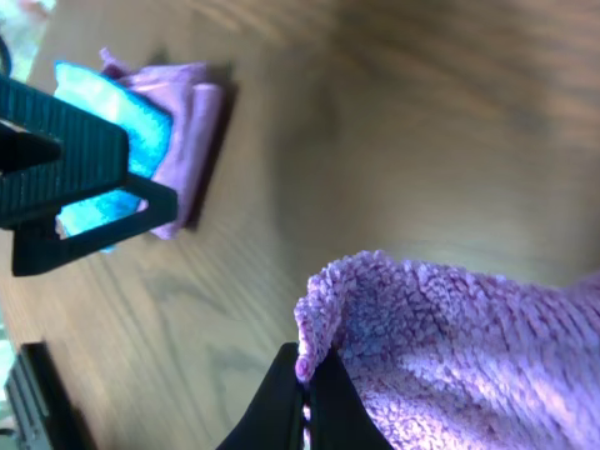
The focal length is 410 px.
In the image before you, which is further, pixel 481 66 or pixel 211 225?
pixel 211 225

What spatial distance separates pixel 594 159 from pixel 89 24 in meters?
0.564

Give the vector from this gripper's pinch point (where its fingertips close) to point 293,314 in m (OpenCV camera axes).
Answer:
(-0.005, 0.020, 0.155)

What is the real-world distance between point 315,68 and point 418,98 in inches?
3.17

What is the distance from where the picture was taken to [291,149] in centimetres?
27.0

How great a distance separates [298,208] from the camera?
26.0 cm

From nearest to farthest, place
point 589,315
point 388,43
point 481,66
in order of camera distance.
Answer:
1. point 589,315
2. point 481,66
3. point 388,43

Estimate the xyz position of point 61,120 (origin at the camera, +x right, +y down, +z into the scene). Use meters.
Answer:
(-0.058, -0.025, 0.098)

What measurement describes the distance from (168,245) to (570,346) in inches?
11.26

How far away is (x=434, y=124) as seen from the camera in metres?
0.212

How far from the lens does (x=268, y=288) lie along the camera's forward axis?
0.265 meters

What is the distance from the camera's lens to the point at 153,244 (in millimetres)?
352

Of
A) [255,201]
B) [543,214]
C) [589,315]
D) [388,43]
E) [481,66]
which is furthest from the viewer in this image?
[255,201]

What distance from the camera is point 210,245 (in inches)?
12.03

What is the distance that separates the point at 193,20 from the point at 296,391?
1.237ft

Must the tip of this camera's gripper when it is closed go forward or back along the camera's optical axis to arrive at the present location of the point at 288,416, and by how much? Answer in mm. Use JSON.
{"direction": "back", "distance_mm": 34}

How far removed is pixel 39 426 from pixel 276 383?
16.59 inches

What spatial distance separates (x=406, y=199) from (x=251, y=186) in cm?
11.6

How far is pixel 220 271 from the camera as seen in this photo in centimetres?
29.5

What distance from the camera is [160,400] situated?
0.315 m

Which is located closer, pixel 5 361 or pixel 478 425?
pixel 478 425

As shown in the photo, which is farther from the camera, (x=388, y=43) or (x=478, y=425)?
(x=388, y=43)

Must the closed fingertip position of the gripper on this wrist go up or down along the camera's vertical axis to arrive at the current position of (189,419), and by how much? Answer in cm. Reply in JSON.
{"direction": "down", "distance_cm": 10.6}

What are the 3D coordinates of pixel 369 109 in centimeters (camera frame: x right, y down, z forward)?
(4.1, -6.8, 23.8)

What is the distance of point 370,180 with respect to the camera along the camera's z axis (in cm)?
23.1

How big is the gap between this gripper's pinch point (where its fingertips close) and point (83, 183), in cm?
7.0

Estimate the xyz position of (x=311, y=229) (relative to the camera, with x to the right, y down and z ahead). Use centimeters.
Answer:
(0.7, 0.3, 25.0)
